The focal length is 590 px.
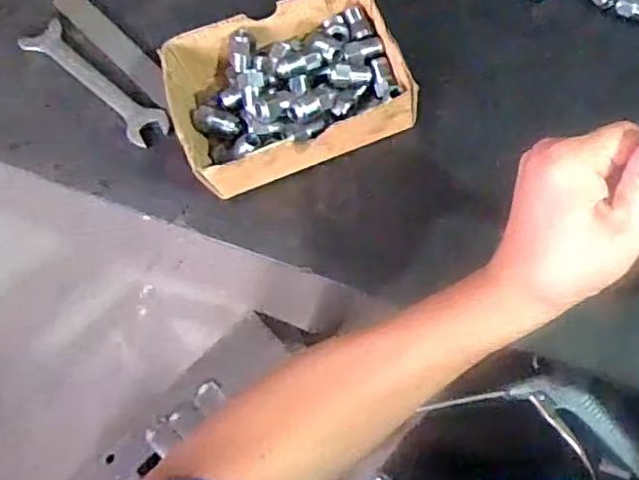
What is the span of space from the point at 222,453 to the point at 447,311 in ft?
0.42

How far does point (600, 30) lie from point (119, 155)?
42.1 centimetres

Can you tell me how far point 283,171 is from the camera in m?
0.45

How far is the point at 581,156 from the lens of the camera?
258 millimetres

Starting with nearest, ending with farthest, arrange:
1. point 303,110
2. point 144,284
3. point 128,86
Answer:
point 303,110
point 128,86
point 144,284

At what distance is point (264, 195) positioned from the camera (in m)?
0.47

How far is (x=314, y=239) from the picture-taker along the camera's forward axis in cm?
48.4

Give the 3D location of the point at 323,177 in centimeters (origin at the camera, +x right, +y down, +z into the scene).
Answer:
(0.5, -5.1, 46.8)

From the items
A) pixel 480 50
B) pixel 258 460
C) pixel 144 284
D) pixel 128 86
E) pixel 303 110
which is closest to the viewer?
pixel 258 460

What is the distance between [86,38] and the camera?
1.835 feet

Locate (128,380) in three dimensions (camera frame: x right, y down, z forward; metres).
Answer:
(-0.318, 0.233, 1.158)

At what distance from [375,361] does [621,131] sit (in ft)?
0.55

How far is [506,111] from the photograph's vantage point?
465 mm

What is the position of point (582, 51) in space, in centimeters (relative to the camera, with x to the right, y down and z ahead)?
(22.6, -16.1, 45.8)

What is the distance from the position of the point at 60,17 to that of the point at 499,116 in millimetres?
414

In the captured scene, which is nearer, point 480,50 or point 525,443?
point 480,50

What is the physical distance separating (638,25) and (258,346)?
511 mm

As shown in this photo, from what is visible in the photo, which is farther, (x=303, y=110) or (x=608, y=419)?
(x=608, y=419)

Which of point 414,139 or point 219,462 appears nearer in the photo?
point 219,462

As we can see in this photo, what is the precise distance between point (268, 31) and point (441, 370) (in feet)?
1.00

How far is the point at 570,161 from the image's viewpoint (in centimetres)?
26.0

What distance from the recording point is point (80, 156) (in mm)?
523

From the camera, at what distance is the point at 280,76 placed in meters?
0.46
